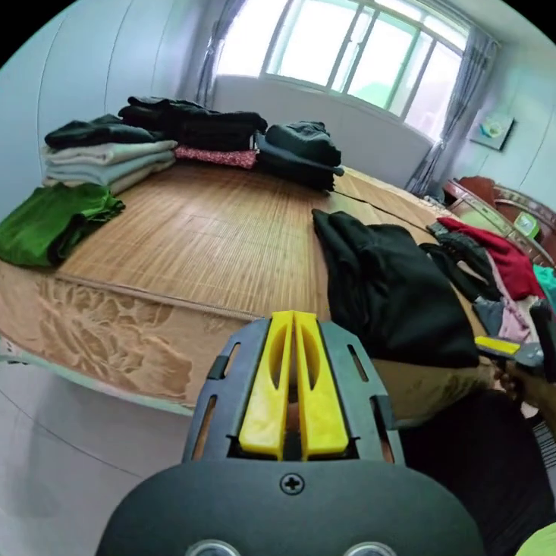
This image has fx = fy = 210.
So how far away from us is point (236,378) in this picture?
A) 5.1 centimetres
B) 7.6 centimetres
B)
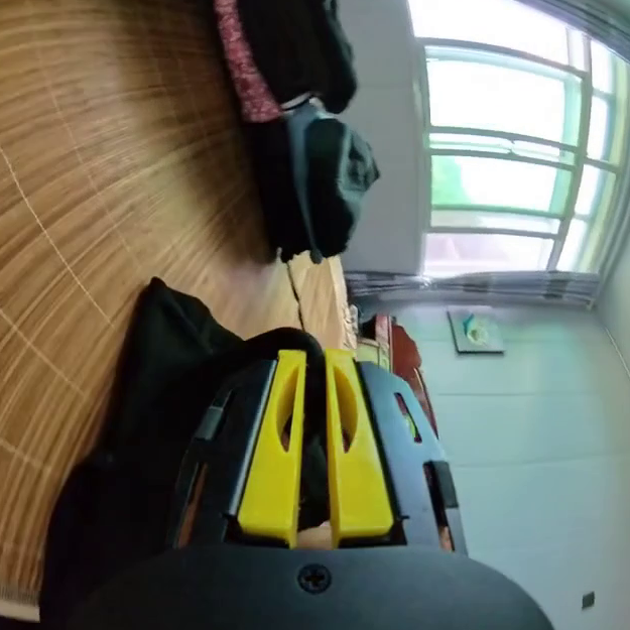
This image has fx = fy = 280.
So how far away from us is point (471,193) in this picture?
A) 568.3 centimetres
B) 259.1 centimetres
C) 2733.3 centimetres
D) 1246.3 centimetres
B)
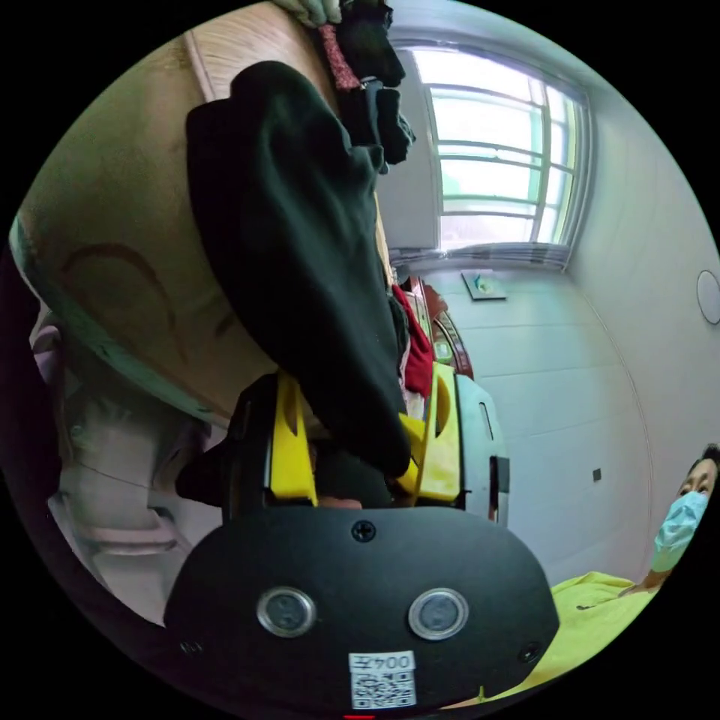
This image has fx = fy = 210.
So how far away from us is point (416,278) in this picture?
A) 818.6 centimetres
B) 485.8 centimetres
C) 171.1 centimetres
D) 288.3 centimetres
D)
